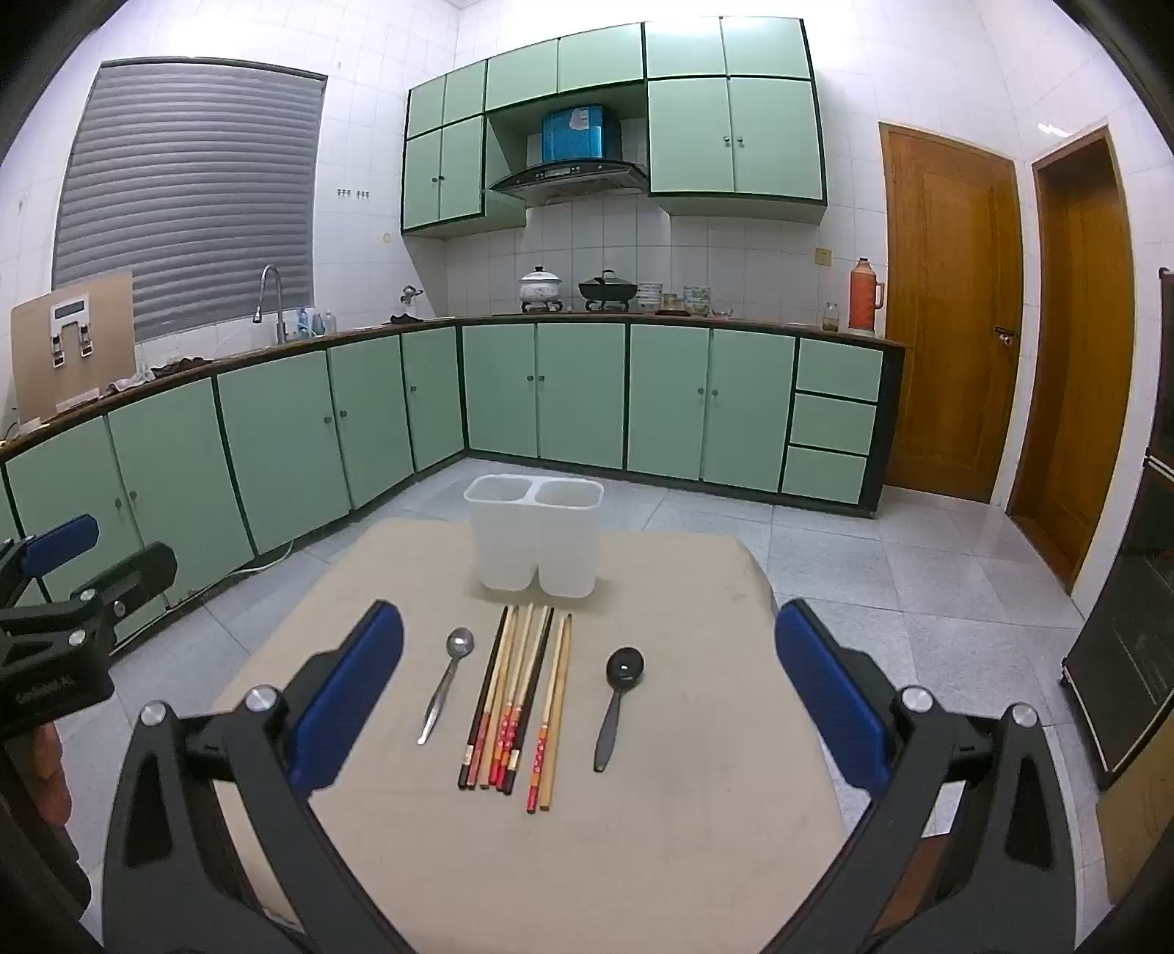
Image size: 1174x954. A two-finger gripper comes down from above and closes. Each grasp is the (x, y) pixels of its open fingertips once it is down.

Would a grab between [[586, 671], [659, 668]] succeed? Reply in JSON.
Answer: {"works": true}

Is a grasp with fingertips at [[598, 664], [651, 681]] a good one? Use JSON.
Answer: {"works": true}

